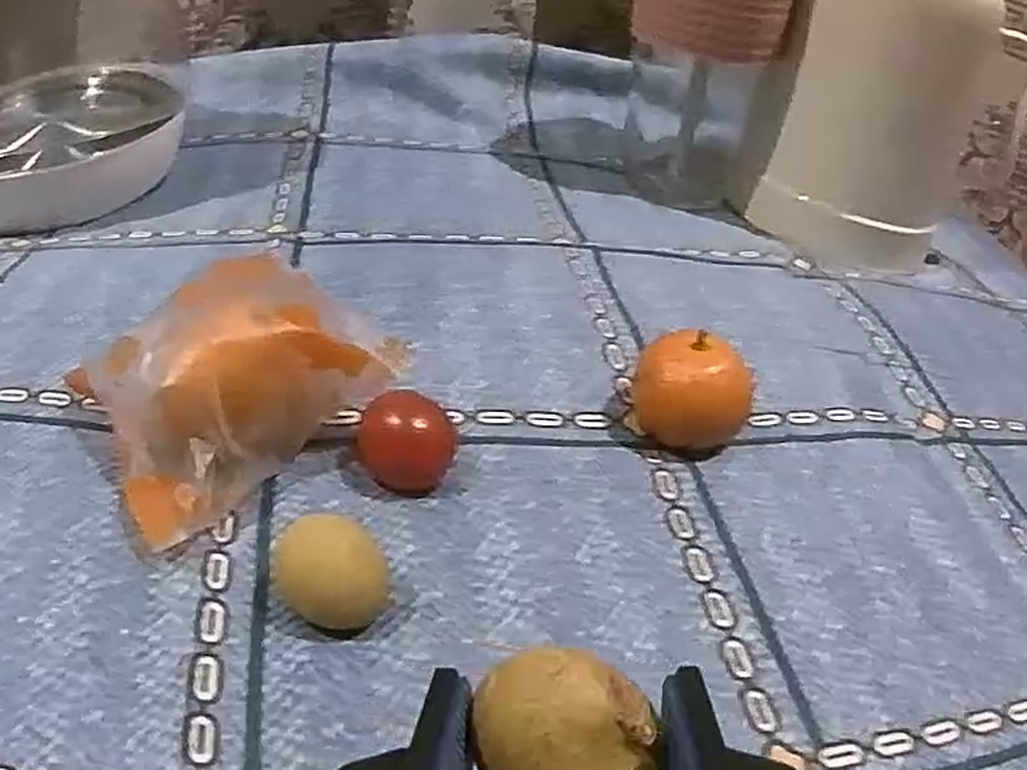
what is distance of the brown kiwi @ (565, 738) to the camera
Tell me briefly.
11.0 centimeters, roughly.
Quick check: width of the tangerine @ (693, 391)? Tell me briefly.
4.0 centimeters wide.
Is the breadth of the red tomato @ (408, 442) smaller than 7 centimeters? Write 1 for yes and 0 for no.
1
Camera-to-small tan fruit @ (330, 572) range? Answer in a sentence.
I'd estimate 18.0 centimeters.
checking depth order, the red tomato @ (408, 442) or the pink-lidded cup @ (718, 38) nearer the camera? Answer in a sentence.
It looks like the red tomato is nearer.
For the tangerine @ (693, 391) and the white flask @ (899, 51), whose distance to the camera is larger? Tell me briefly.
Looks like the white flask.
